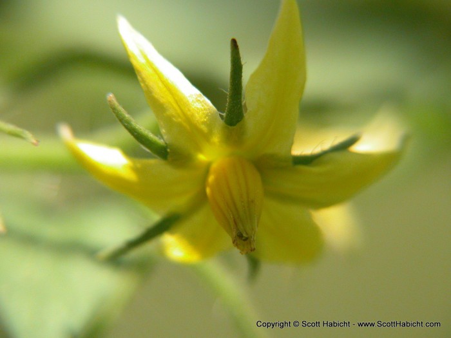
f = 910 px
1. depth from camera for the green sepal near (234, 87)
2.4 inches
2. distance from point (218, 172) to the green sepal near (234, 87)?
0.3 inches
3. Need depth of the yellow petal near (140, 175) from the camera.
2.5 inches
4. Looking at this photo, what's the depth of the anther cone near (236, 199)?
2.5 inches
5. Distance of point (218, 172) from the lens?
2.6 inches
